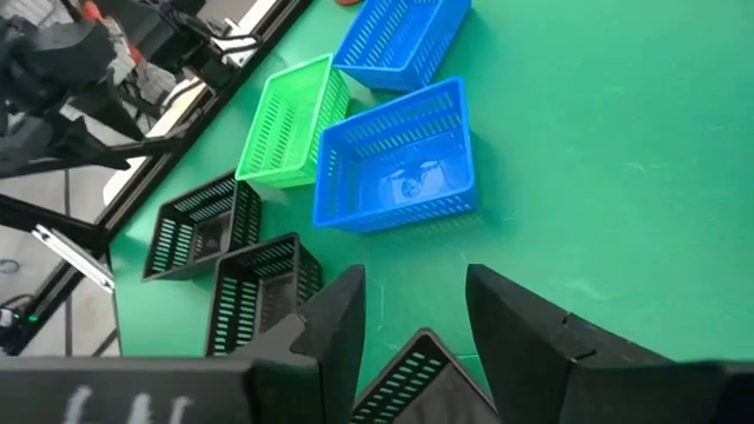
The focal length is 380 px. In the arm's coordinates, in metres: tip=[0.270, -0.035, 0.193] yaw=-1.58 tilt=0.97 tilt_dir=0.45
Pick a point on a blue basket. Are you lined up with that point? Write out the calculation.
Blue basket: pixel (396, 180)
Spot straight below the gripper: (553, 355)
Gap right in the image ≈ -0.116 m
Gap up in the image ≈ 0.173 m
Image right, in the arm's axes = (cos(yaw), sin(yaw)) = (cos(-1.58), sin(-1.58)) = (-0.009, -1.000)
Image up, in the arm's axes = (-sin(yaw), cos(yaw)) = (1.000, -0.009)
Move = gap right × image right + gap up × image up = -0.116 × (-0.009, -1.000) + 0.173 × (1.000, -0.009) = (0.174, 0.114) m
Target = tip + move = (0.270, -0.035) + (0.174, 0.114) = (0.444, 0.079) m
Distance to move = √(0.174² + 0.114²) = 0.208 m
Lined up (within 0.02 m)? 0.208 ≥ 0.02, so no
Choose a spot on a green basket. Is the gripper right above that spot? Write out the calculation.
Green basket: pixel (304, 94)
Spot straight below the gripper: (553, 355)
Gap right in the image ≈ -0.237 m
Gap up in the image ≈ 0.331 m
Image right, in the arm's axes = (cos(yaw), sin(yaw)) = (cos(-1.58), sin(-1.58)) = (-0.009, -1.000)
Image up, in the arm's axes = (-sin(yaw), cos(yaw)) = (1.000, -0.009)
Move = gap right × image right + gap up × image up = -0.237 × (-0.009, -1.000) + 0.331 × (1.000, -0.009) = (0.333, 0.234) m
Target = tip + move = (0.270, -0.035) + (0.333, 0.234) = (0.603, 0.199) m
Distance to move = √(0.333² + 0.234²) = 0.407 m
Lined up (within 0.02 m)? 0.407 ≥ 0.02, so no
